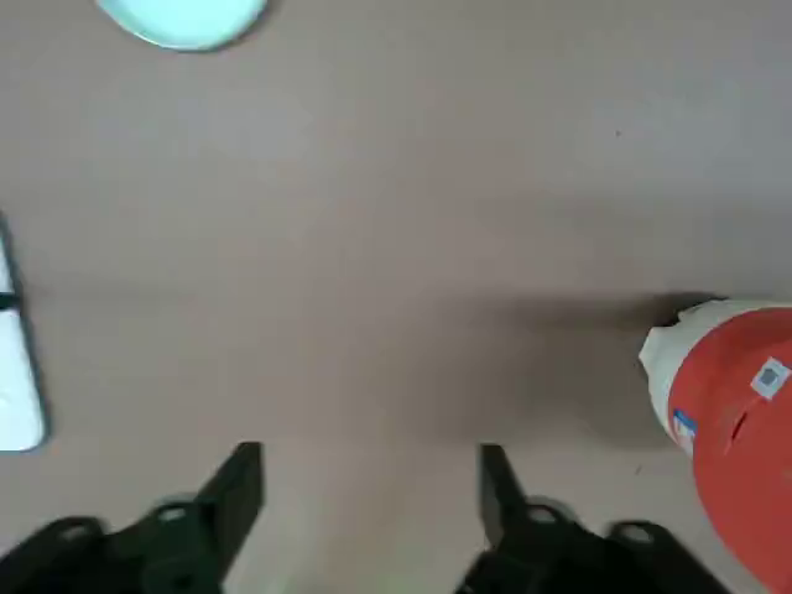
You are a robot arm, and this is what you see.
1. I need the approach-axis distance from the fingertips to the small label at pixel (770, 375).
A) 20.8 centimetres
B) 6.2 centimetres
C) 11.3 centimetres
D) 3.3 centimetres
A) 20.8 centimetres
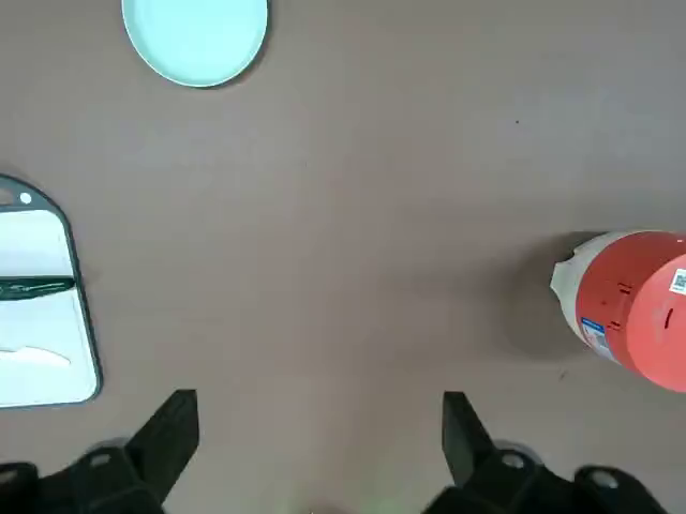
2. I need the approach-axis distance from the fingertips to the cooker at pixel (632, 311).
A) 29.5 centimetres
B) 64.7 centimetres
A) 29.5 centimetres
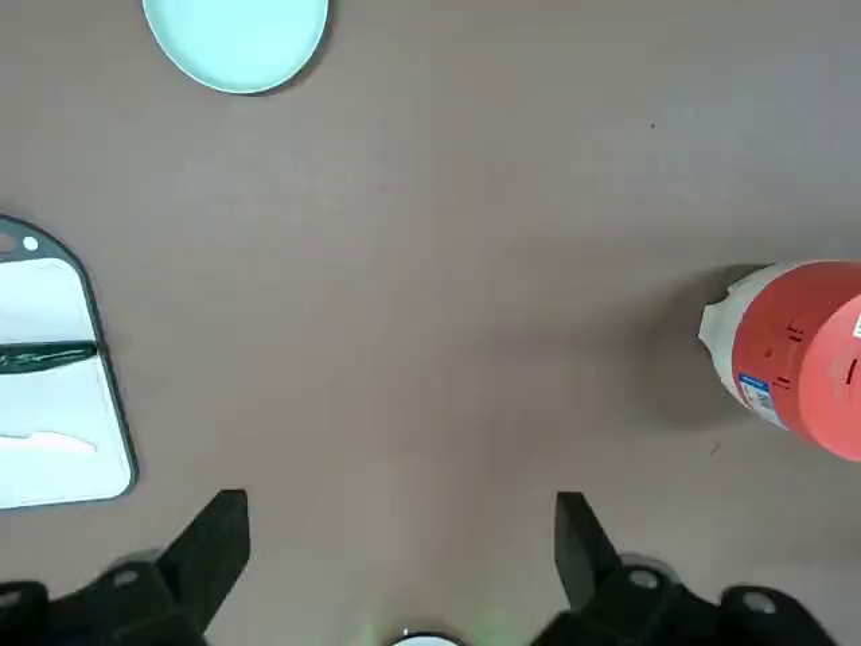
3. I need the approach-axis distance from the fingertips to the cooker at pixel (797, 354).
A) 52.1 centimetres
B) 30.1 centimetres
B) 30.1 centimetres
